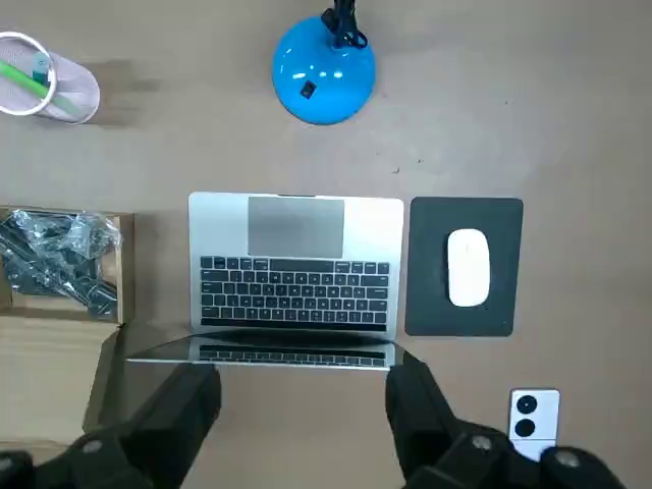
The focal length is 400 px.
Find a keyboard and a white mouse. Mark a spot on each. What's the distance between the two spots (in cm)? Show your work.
Keyboard: pixel (302, 294), depth: about 58.1 cm
White mouse: pixel (470, 272), depth: about 55.6 cm
Difference in the image plane: about 24.1 cm
Depth difference = 58.1 - 55.6 = 2.5 cm
Distance = sqrt(difference in the image plane^2 + depth difference^2) = sqrt(24.1^2 + 2.5^2) = 24.2 cm
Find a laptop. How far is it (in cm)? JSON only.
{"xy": [300, 270], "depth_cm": 57.5}
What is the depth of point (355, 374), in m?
0.60
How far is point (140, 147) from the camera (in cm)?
55.3
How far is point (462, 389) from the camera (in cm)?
60.8
